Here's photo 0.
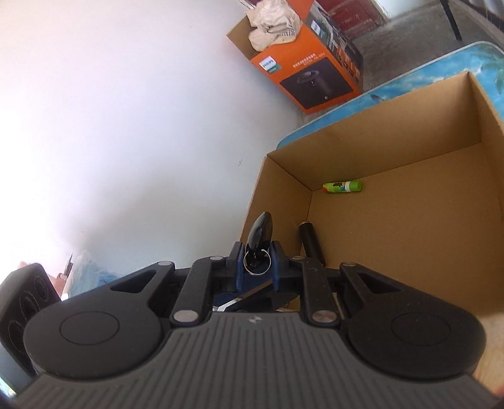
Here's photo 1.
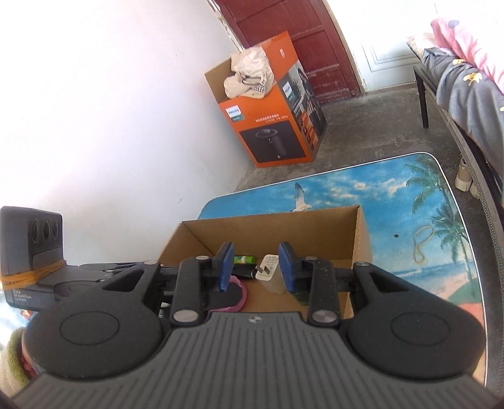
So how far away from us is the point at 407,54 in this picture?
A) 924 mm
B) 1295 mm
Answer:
B) 1295 mm
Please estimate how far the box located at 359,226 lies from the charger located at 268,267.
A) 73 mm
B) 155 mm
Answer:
B) 155 mm
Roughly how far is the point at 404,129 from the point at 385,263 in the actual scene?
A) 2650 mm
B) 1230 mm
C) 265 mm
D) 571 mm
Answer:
B) 1230 mm
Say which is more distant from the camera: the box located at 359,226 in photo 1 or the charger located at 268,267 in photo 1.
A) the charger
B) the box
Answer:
A) the charger
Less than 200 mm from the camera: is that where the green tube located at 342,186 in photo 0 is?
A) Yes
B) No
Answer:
B) No
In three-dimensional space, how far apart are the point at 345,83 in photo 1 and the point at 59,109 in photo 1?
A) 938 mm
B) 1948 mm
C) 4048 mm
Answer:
B) 1948 mm
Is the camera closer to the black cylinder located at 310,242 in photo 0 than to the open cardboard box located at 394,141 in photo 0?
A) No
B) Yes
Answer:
A) No
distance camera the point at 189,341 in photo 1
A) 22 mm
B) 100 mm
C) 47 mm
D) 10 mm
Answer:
C) 47 mm
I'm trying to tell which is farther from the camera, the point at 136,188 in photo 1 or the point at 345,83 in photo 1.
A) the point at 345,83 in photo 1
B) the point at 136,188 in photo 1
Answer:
A) the point at 345,83 in photo 1
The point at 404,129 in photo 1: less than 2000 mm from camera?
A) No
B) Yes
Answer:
B) Yes
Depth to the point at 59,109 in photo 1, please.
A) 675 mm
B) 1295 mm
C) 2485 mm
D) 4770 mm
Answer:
A) 675 mm
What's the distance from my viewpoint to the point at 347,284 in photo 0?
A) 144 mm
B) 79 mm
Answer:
B) 79 mm
